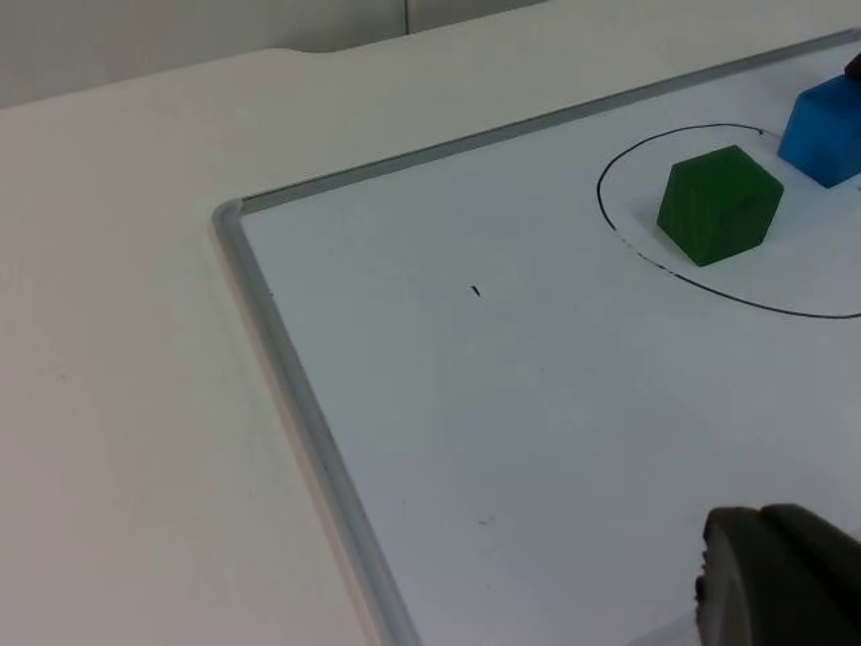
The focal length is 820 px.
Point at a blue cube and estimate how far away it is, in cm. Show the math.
Position in the image: (821, 144)
Endpoints: (819, 85), (819, 182)
Size in the image = 182 − 85 = 97 px
Actual size ≈ 6.6 cm
Depth = focal length × actual size ÷ size in the image = 820 × 6.6 ÷ 97 = 55.8 cm
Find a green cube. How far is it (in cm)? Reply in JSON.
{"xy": [721, 198], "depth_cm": 50.2}
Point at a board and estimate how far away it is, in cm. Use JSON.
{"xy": [530, 396], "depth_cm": 46.8}
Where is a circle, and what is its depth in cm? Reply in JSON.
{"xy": [802, 275], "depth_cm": 53.2}
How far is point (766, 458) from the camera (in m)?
0.440
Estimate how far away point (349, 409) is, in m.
0.464
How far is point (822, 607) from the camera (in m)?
0.089
